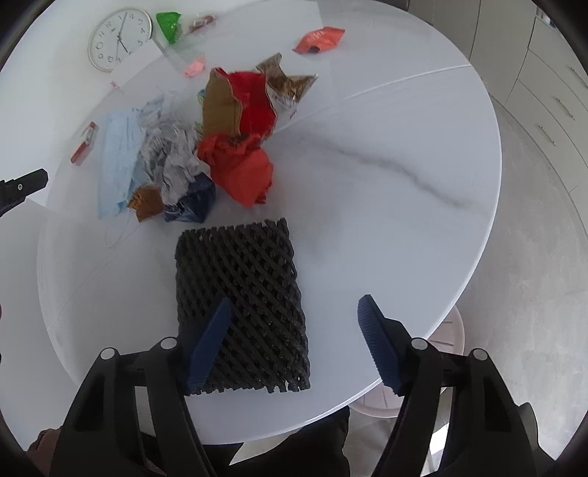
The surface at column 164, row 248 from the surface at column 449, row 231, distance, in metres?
About 0.26 m.
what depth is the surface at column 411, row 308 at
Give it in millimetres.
About 139 mm.
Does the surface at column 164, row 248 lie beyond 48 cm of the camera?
No.
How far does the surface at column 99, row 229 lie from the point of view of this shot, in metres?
About 0.25 m.
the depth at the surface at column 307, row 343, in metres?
About 0.14 m.
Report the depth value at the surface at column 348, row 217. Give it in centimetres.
About 17 cm.
